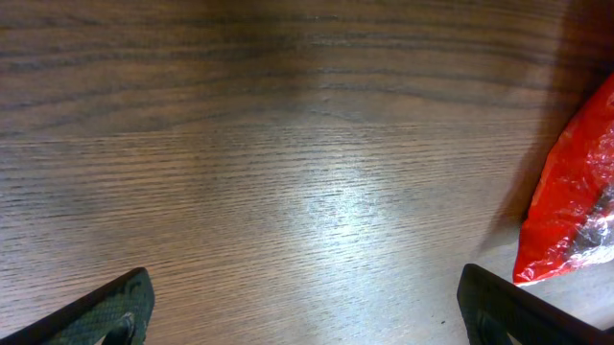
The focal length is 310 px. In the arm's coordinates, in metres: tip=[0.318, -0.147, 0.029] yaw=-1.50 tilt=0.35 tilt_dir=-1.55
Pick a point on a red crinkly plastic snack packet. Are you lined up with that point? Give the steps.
Red crinkly plastic snack packet: at (568, 225)
Going straight down, the gripper lands at: (272, 211)
Offset right in the picture: about 0.176 m
Offset up in the picture: about -0.038 m
Picture right, in the arm's axes = (cos(yaw), sin(yaw)) = (cos(-1.50), sin(-1.50)) = (0.071, -0.997)
Picture up, in the arm's axes = (-sin(yaw), cos(yaw)) = (0.997, 0.071)
Move = offset right * picture right + offset up * picture up = 0.176 * (0.071, -0.997) + (-0.038) * (0.997, 0.071) = (-0.025, -0.178) m
Goal = tip + move = (0.318, -0.147) + (-0.025, -0.178) = (0.293, -0.325) m
Distance to move = sqrt((-0.025)^2 + (-0.178)^2) = 0.180 m
Lined up (within 0.02 m)? 0.180 >= 0.02, so no
